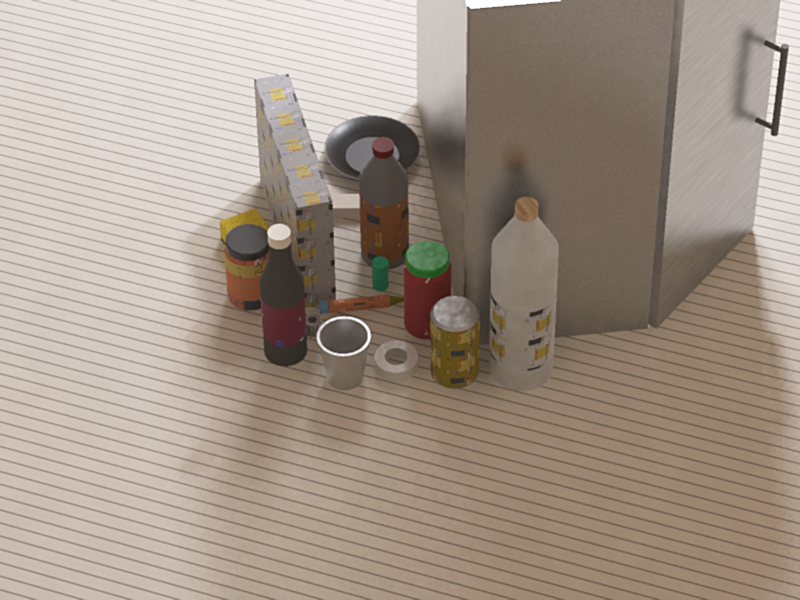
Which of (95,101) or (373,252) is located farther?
(95,101)

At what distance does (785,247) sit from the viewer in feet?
12.863

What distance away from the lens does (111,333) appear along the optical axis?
3815mm

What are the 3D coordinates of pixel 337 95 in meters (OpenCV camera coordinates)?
(-0.095, -0.310, 4.154)

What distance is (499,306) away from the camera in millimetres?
3635

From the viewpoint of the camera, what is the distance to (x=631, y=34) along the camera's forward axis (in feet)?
11.208

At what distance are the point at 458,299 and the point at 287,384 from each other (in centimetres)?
26.7

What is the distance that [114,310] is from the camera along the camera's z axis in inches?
151.41

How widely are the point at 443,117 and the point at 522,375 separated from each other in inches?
14.70

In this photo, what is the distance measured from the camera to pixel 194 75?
4188 mm

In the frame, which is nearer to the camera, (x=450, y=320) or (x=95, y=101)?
(x=450, y=320)

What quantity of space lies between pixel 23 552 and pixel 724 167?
3.541 feet

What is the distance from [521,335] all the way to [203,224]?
0.565m

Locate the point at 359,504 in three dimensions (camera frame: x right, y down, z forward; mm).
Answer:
(-53, 269, 3598)

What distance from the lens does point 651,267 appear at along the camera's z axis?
3.725 metres

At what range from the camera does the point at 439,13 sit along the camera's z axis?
368.9cm

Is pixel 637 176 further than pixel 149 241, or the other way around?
pixel 149 241
